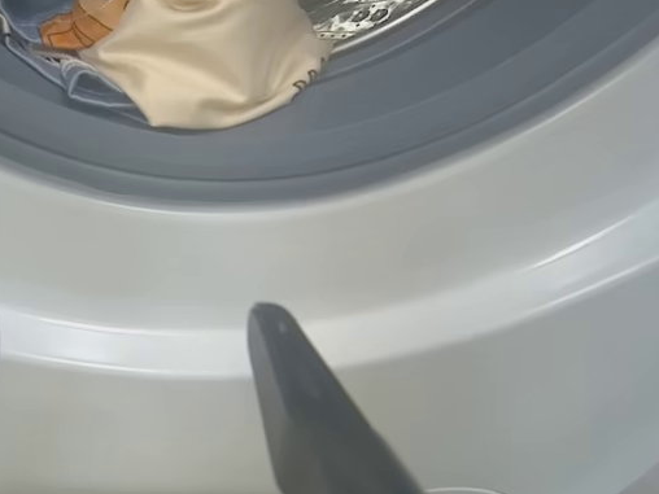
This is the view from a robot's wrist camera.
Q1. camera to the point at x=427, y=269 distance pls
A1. 28.0 centimetres

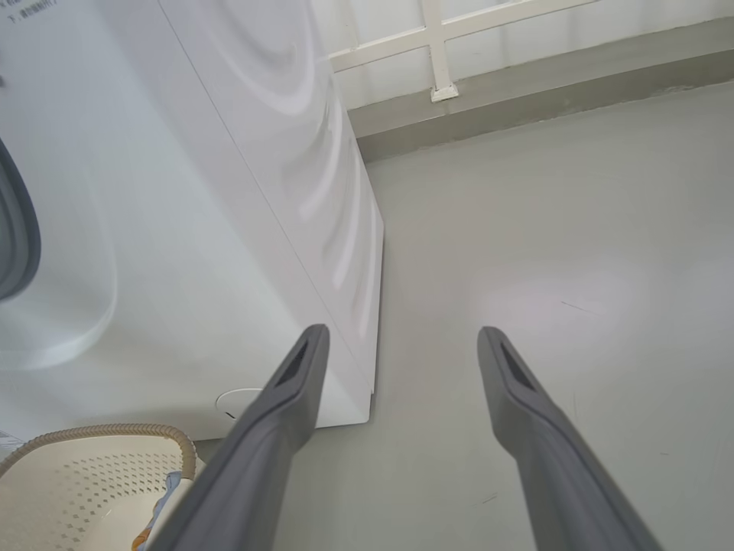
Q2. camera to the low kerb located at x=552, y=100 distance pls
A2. 85.8 centimetres

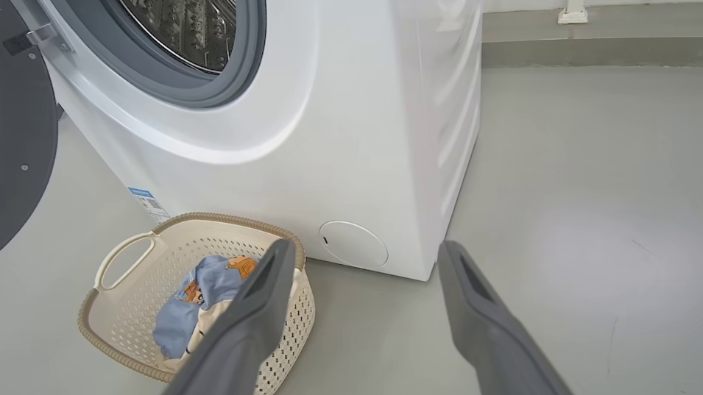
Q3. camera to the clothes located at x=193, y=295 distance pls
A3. 51.3 centimetres

